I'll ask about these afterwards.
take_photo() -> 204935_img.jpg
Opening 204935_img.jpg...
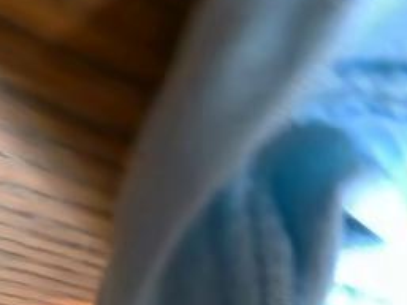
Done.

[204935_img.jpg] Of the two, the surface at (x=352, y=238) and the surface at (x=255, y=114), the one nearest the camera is the surface at (x=255, y=114).
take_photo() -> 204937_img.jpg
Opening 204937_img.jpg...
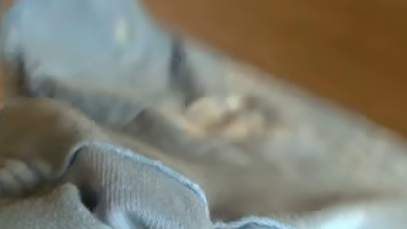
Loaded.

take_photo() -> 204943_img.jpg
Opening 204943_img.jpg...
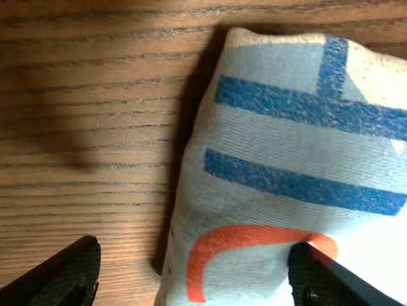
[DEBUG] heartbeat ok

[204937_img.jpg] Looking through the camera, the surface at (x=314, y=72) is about 61.5 centimetres away.
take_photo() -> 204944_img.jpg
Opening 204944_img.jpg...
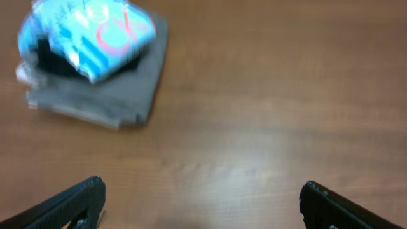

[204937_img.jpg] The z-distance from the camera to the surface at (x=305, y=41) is 61.2 centimetres.
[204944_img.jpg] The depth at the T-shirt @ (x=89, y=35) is 35.1 centimetres.
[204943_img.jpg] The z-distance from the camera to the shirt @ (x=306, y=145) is 8.4 centimetres.
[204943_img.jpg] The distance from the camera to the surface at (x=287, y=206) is 8.9 centimetres.
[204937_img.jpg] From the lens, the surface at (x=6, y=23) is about 42.0 centimetres away.
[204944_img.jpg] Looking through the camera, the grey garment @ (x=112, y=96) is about 38.4 centimetres away.
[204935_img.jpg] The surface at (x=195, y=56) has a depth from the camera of 7.4 centimetres.
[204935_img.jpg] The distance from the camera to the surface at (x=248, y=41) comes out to 7.2 centimetres.
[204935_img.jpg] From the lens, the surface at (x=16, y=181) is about 8.4 centimetres away.
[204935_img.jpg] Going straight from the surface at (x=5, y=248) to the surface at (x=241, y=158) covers 4.8 centimetres.
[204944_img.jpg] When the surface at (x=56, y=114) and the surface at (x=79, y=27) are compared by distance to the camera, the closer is the surface at (x=79, y=27).
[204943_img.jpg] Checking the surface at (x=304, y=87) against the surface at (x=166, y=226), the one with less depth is the surface at (x=304, y=87).
